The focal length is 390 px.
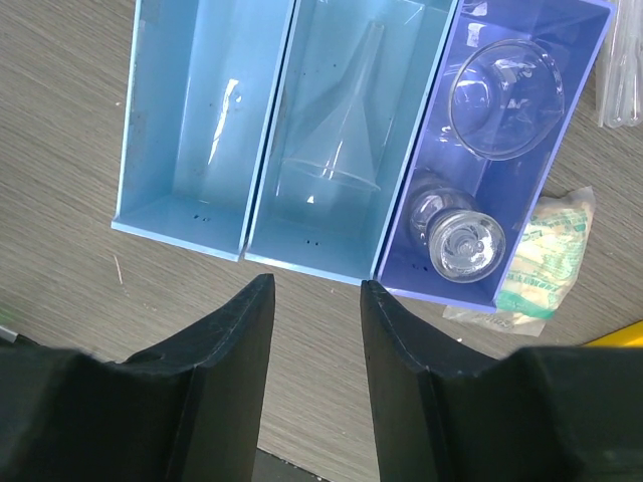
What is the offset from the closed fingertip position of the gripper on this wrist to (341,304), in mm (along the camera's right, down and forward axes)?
(17, 33, 166)

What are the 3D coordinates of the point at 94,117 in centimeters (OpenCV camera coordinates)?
(-15.9, -8.5, 27.1)

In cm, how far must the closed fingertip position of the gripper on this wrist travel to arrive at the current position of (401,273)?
10.4

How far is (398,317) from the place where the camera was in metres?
0.101

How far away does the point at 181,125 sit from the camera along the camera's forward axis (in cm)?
26.8

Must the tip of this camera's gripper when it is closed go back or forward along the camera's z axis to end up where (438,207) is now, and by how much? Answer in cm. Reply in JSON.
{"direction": "forward", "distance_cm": 7.0}

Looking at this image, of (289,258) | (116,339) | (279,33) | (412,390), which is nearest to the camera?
(412,390)

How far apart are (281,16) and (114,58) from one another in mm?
115

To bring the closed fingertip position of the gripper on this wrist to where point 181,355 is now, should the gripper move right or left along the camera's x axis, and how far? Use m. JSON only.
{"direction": "left", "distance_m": 0.024}

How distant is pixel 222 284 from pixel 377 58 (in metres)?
0.199

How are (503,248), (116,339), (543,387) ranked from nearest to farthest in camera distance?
(543,387) < (503,248) < (116,339)

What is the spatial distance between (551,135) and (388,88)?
4.06 inches

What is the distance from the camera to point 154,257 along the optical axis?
0.304m

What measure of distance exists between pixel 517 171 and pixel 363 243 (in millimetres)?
105

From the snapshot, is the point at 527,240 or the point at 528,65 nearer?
the point at 528,65

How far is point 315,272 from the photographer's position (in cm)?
22.2

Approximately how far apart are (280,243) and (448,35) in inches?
5.66

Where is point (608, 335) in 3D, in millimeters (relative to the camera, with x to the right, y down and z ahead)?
(234, 78, 320)

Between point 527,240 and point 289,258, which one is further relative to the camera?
point 527,240

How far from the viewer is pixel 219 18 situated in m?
0.248

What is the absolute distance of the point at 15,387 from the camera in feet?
0.107

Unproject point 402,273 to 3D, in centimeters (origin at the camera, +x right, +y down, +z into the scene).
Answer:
(4.8, 2.0, 24.1)

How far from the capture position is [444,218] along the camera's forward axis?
0.202 metres

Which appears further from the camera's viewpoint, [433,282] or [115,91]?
[115,91]

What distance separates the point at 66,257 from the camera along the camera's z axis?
30.5cm

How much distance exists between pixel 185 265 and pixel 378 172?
0.536ft

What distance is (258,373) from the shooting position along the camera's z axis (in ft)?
0.372
